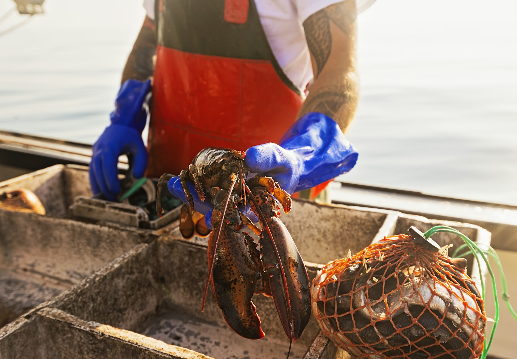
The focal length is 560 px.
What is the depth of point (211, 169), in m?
0.81
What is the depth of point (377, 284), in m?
0.83
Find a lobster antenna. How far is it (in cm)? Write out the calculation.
Position in the image: (278, 259)
Edge pixels: (244, 183), (288, 357)
Span in the image = sqrt((288 - 244)^2 + (357 - 183)^2) = 179 px
Actual span ≈ 25.0 cm
Distance from the camera = focal length * actual span / span in the image = 560 * 25.0 / 179 = 78.2 cm
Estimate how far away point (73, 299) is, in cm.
98.9
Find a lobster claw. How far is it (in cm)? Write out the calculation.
Position in the image: (236, 278)
Edge pixels: (229, 211), (245, 337)
Span in the image = sqrt((245 - 229)^2 + (337 - 211)^2) = 127 px
Actual span ≈ 17.7 cm
Distance from the camera = focal length * actual span / span in the image = 560 * 17.7 / 127 = 78.0 cm
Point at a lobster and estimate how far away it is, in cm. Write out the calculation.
Position in the image: (240, 247)
Edge pixels: (208, 147), (290, 346)
Span in the image = sqrt((290 - 208)^2 + (346 - 147)^2) = 215 px
Actual span ≈ 30.1 cm
Distance from the camera = focal length * actual span / span in the image = 560 * 30.1 / 215 = 78.4 cm
